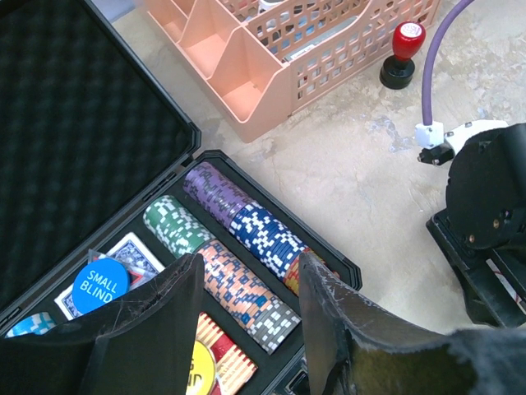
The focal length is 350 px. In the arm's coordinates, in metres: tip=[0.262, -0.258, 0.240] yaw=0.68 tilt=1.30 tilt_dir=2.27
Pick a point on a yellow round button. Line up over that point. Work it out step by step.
Yellow round button: pixel (200, 376)
Spot straight below the gripper: (274, 317)
Offset right in the picture: about -0.055 m
Offset up in the picture: about -0.043 m
Picture right, in the arm's axes = (cos(yaw), sin(yaw)) = (cos(0.68), sin(0.68)) = (0.778, 0.629)
Picture up, in the arm's axes = (-sin(yaw), cos(yaw)) = (-0.629, 0.778)
Move = offset right * picture right + offset up * picture up = -0.055 * (0.778, 0.629) + (-0.043) * (-0.629, 0.778) = (-0.016, -0.068) m
New position = tip + move = (0.262, -0.258) + (-0.016, -0.068) = (0.246, -0.326) m
Distance to move = sqrt((-0.016)^2 + (-0.068)^2) = 0.070 m
Lined up before the move (within 0.02 m)? 0.070 >= 0.02, so no
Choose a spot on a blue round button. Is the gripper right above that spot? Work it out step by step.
Blue round button: pixel (99, 287)
Spot straight below the gripper: (274, 317)
Offset right in the picture: about -0.147 m
Offset up in the picture: about 0.025 m
Picture right, in the arm's axes = (cos(yaw), sin(yaw)) = (cos(0.68), sin(0.68)) = (0.778, 0.629)
Picture up, in the arm's axes = (-sin(yaw), cos(yaw)) = (-0.629, 0.778)
Move = offset right * picture right + offset up * picture up = -0.147 * (0.778, 0.629) + 0.025 * (-0.629, 0.778) = (-0.130, -0.073) m
New position = tip + move = (0.262, -0.258) + (-0.130, -0.073) = (0.132, -0.331) m
Distance to move = sqrt((-0.130)^2 + (-0.073)^2) = 0.149 m
Lined up (within 0.02 m)? 0.149 >= 0.02, so no
